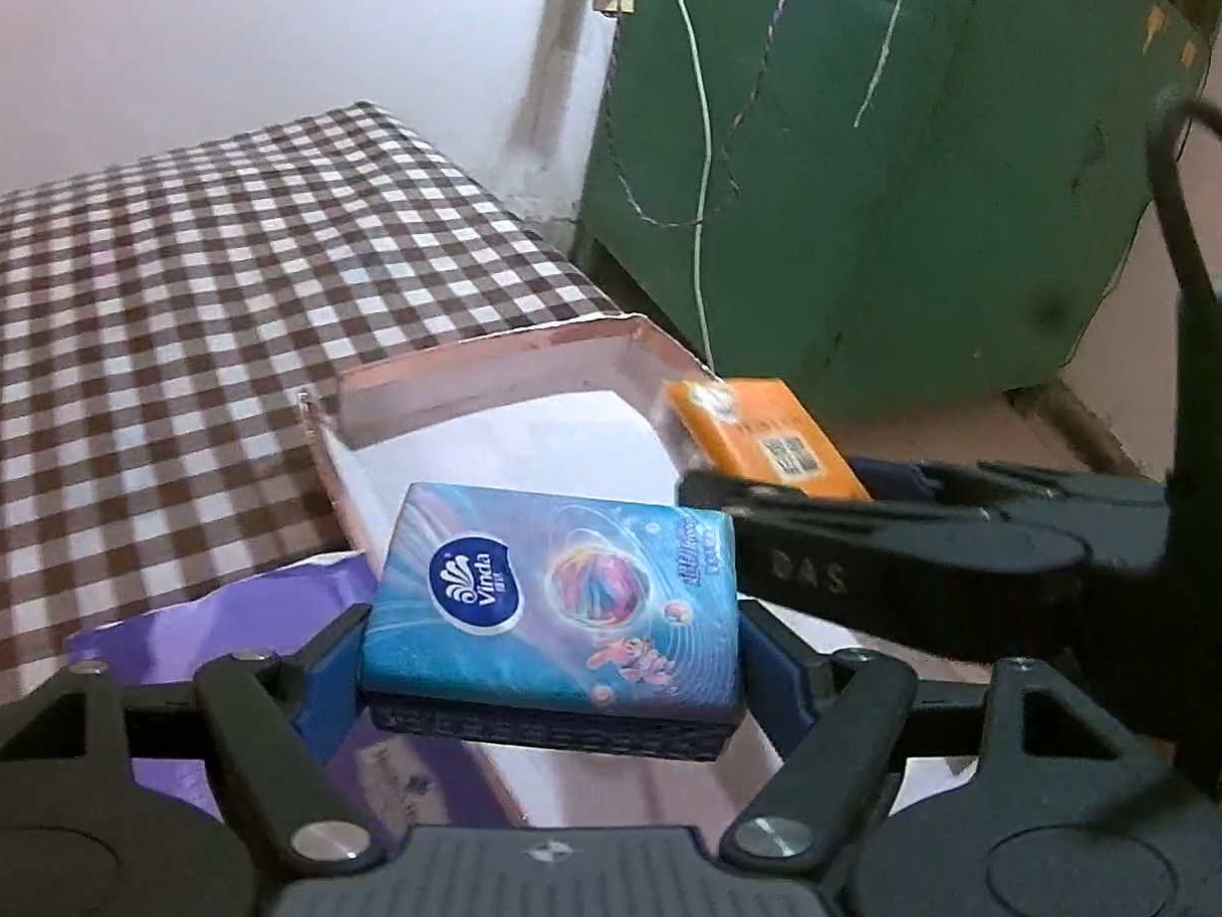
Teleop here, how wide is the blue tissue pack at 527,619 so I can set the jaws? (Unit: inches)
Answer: 2.6 inches.
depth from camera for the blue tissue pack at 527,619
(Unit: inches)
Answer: 5.2 inches.
